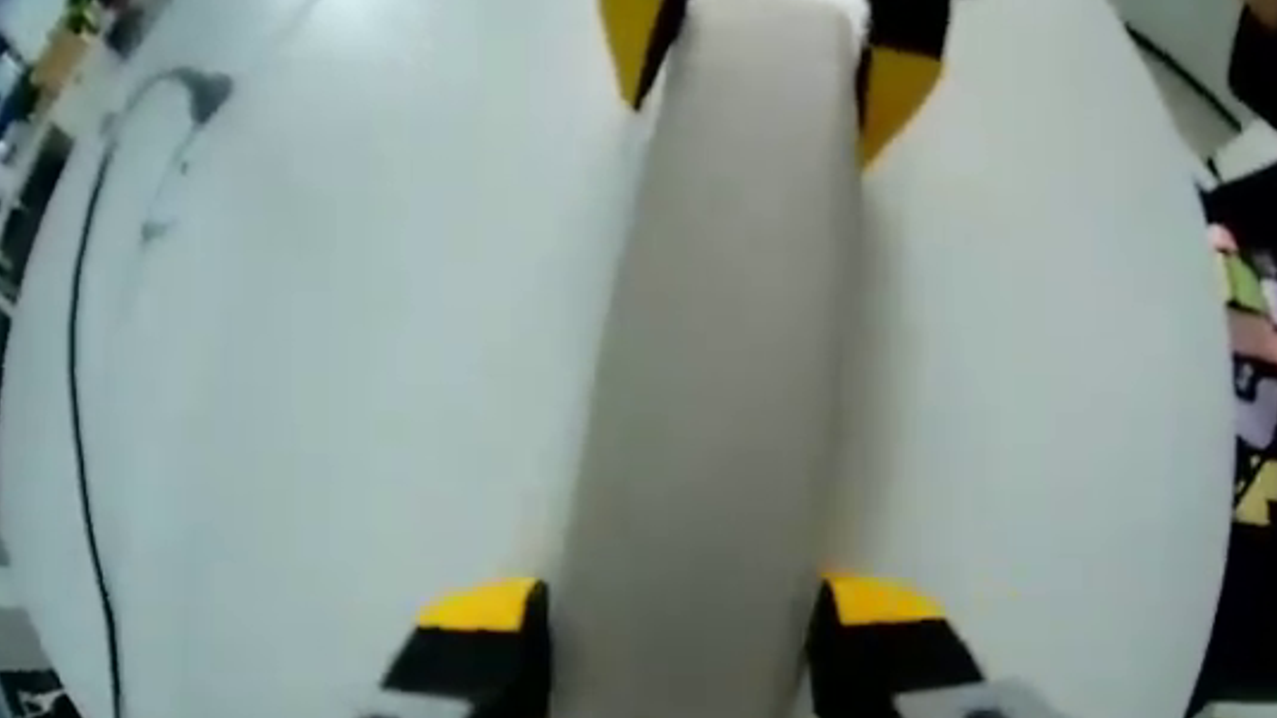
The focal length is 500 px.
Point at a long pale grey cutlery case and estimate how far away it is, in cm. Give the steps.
Position in the image: (717, 344)
Opposite edges: (596, 372), (836, 415)
Span in pixels = √((836 - 596)² + (415 - 372)²) = 244 px
True span ≈ 5.2 cm
Distance = focal length × true span / span in pixels = 500 × 5.2 / 244 = 10.7 cm
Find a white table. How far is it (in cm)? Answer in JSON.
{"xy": [335, 273], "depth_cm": 14.2}
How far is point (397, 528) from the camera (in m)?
0.12
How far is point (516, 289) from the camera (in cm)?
13.9
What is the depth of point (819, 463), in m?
0.10
